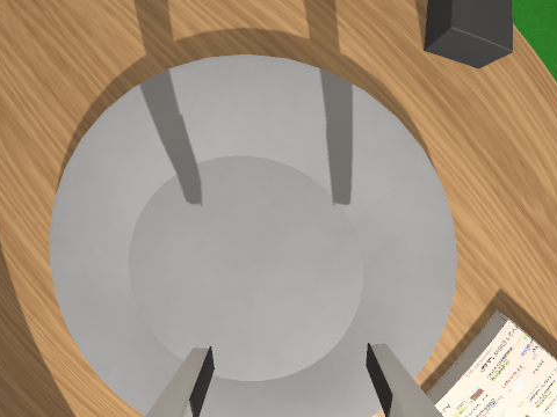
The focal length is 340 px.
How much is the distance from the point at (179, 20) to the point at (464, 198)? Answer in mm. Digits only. 187
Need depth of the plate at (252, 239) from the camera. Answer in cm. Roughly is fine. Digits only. 17
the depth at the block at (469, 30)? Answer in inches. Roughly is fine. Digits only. 5
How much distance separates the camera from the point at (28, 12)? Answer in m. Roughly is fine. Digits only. 0.16
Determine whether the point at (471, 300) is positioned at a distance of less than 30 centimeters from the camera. yes
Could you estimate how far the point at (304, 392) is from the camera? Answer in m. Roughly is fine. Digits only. 0.17
